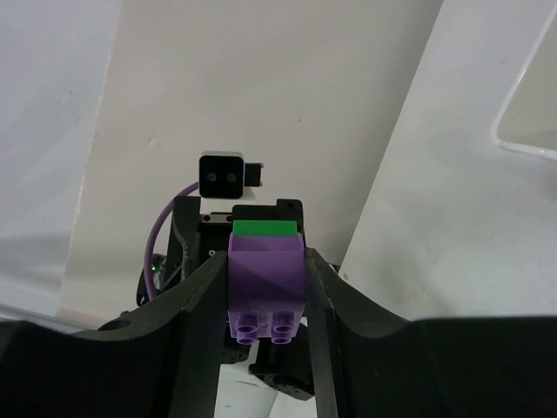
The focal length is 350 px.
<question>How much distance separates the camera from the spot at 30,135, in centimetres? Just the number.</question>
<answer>66.5</answer>
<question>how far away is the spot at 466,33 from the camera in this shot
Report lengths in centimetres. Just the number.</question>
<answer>48.3</answer>
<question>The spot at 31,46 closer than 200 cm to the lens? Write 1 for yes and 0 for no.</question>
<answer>1</answer>
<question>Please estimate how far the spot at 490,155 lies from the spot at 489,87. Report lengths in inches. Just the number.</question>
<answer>3.7</answer>
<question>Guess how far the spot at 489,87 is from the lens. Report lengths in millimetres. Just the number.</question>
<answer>392</answer>
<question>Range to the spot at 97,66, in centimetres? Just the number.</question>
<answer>64.0</answer>
